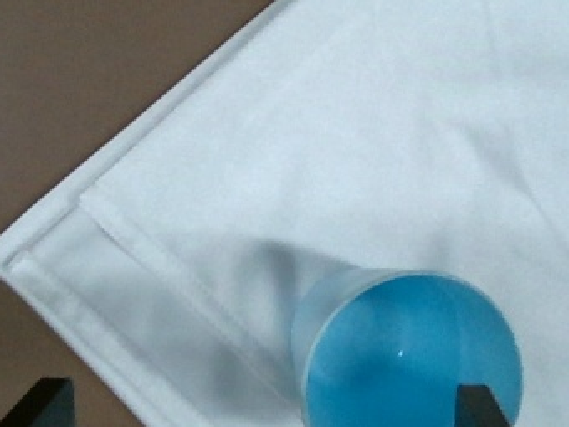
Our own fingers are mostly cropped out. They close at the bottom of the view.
TCP vertical move in camera frame for the cloth at column 538, row 92: Up
tool tip to the blue cup: 121 millimeters
the cloth at column 538, row 92 distance from lens: 300 millimeters
lateral move to align with the cloth at column 538, row 92: Right 117 millimeters
